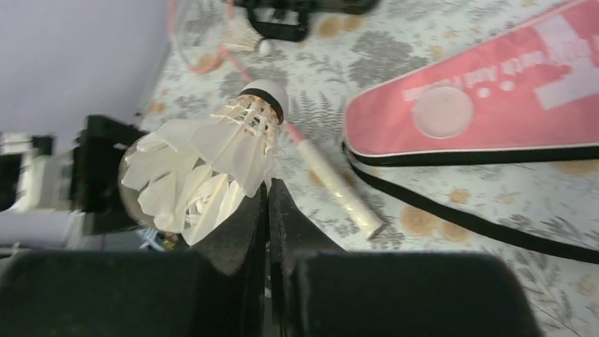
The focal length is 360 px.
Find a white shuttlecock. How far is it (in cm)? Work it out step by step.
Location: (244, 39)
Edges: (227, 32), (264, 38)
Size in pixels = sqrt((264 - 227)**2 + (38 - 32)**2) = 37 px
Physical size ~ 6.6 cm
Depth = focal length * physical size / size in pixels = 360 * 6.6 / 37 = 64.2 cm
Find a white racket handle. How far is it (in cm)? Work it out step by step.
Location: (367, 219)
Edges: (302, 142), (376, 231)
Size in pixels = sqrt((376 - 302)**2 + (231 - 142)**2) = 116 px
Physical size ~ 15.8 cm
Depth = focal length * physical size / size in pixels = 360 * 15.8 / 116 = 49.0 cm
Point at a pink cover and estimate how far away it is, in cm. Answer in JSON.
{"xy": [540, 76], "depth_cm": 38.7}
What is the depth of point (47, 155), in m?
0.290
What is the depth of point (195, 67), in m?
0.758
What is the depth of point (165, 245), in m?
0.670
